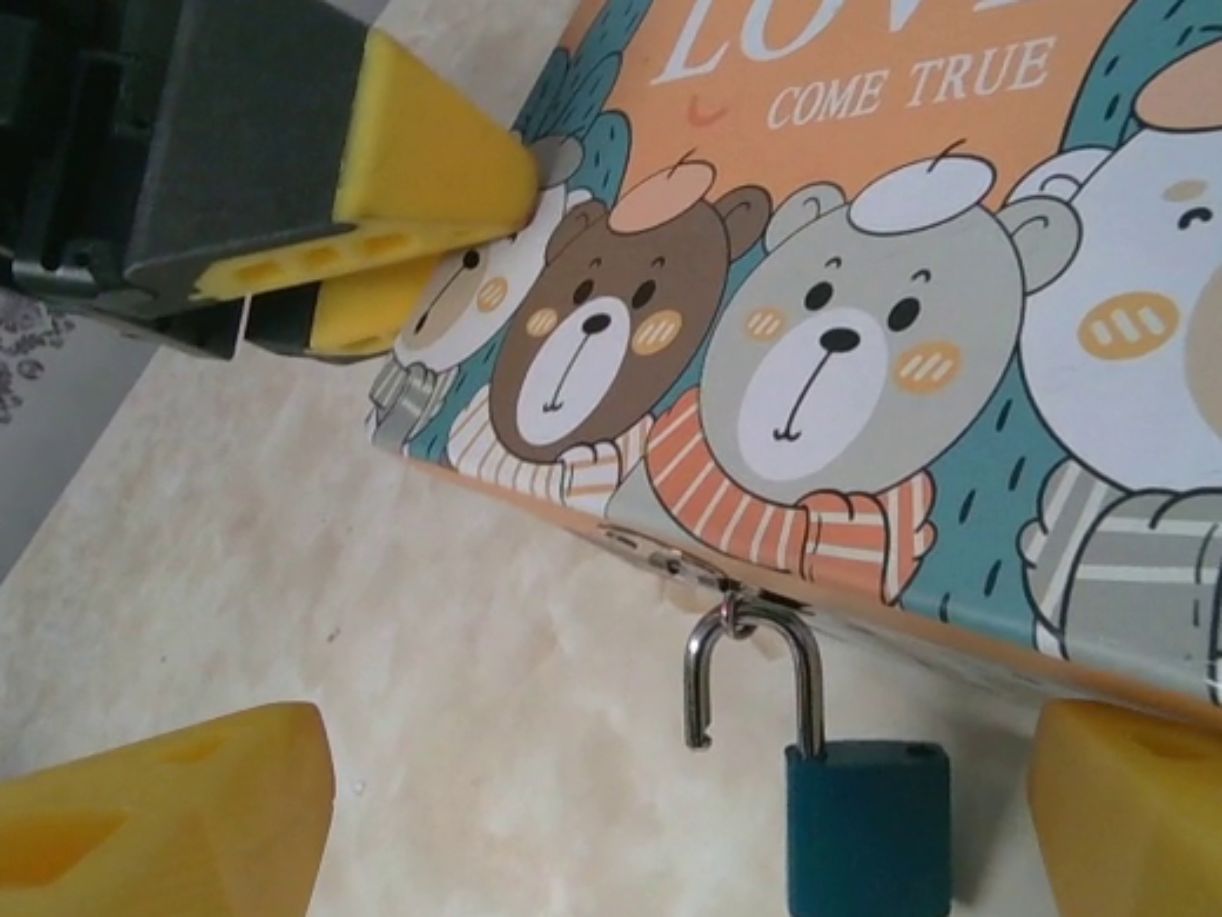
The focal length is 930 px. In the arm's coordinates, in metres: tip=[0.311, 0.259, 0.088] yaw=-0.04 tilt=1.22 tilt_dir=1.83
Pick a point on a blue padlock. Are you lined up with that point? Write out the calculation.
Blue padlock: at (868, 831)
Spot straight below the gripper: (922, 842)
Offset right in the picture ≈ -0.006 m
Offset up in the picture ≈ 0.002 m
Picture right, in the arm's axes = (cos(yaw), sin(yaw)) = (cos(-0.04), sin(-0.04)) = (0.999, -0.040)
Picture up, in the arm's axes = (-sin(yaw), cos(yaw)) = (0.040, 0.999)
Move = offset right × picture right + offset up × picture up = -0.006 × (0.999, -0.040) + 0.002 × (0.040, 0.999) = (-0.006, 0.002) m
Target = tip + move = (0.311, 0.259) + (-0.006, 0.002) = (0.305, 0.261) m
Distance to move = √((-0.006)² + 0.002²) = 0.006 m
Lined up (within 0.02 m)? 0.006 < 0.02, so yes
